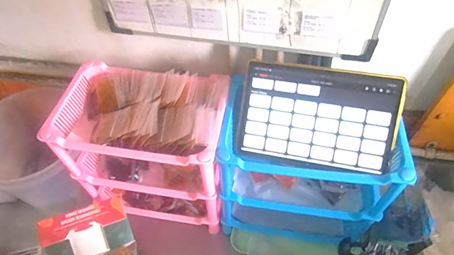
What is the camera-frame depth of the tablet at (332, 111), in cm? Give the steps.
Opposite edges: (241, 108), (398, 127)
Physical size across the line of sight ≈ 26.5 cm
Size in the image = √((398 - 241)² + (127 - 108)²) = 158 px
Focal length ≈ 320 px
Depth = focal length × physical size / size in the image = 320 × 26.5 / 158 = 53.7 cm
